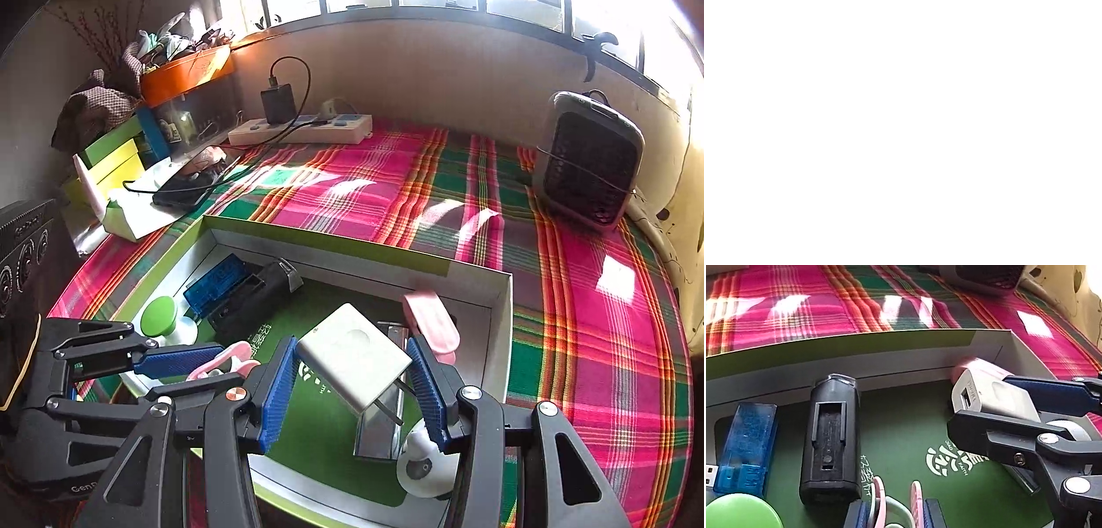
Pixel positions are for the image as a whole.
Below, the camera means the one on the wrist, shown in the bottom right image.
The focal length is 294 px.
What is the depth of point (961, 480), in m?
0.16
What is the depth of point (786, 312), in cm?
22.3
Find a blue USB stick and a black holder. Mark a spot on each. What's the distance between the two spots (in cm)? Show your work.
Blue USB stick: at (746, 448), depth ≈ 12.3 cm
Black holder: at (830, 438), depth ≈ 13.0 cm
Difference in the image plane ≈ 3.9 cm
Depth difference = 13.0 - 12.3 = 0.7 cm
Distance = √(difference in the image plane² + depth difference²) = √(3.9² + 0.7²) = 4.0 cm
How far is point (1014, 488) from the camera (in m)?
0.16
